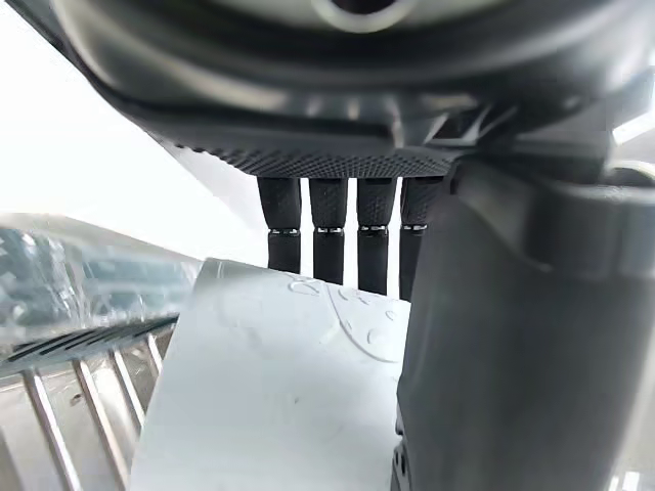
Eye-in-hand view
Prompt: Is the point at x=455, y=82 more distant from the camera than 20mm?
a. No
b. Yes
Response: b. Yes

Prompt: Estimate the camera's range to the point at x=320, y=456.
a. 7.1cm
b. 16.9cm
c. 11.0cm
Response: a. 7.1cm

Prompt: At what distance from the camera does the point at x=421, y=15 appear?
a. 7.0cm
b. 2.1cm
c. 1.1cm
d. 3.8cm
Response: d. 3.8cm

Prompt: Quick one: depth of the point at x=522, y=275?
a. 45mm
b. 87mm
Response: a. 45mm

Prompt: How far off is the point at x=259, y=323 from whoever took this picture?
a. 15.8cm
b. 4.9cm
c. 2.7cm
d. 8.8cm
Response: d. 8.8cm

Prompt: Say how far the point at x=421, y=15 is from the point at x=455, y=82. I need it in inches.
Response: 0.4in.

